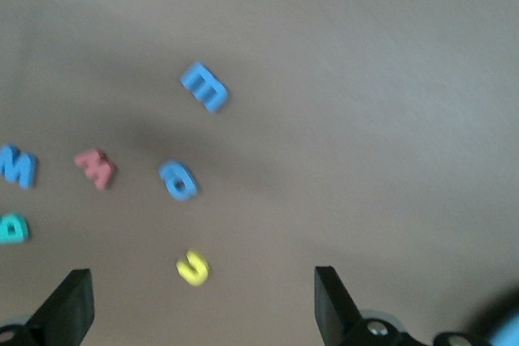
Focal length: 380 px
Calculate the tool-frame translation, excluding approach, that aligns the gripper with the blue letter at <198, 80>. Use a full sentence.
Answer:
In the gripper's own frame, pointing the fingers straight at the blue letter at <198, 80> calls for a shift of 0.5 inches to the left and 3.4 inches up.
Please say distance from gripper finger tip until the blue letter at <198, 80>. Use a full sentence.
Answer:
The gap from the gripper tips to the blue letter at <198, 80> is around 7.4 inches.
